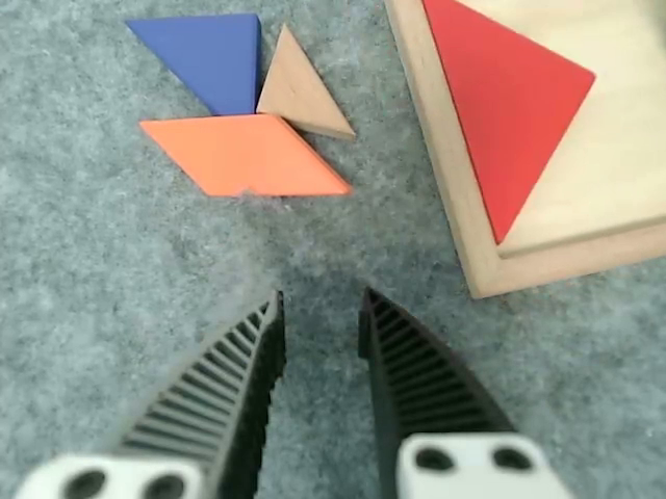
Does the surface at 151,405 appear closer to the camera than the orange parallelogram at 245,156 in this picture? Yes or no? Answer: Yes.
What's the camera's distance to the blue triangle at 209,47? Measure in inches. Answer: 6.1 inches.
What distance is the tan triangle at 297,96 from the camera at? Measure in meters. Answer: 0.151 meters.
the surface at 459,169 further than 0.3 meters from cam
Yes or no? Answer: No.
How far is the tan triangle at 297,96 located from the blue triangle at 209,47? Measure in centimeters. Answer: 3.4 centimeters.
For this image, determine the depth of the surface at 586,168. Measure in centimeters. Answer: 14.8 centimeters.
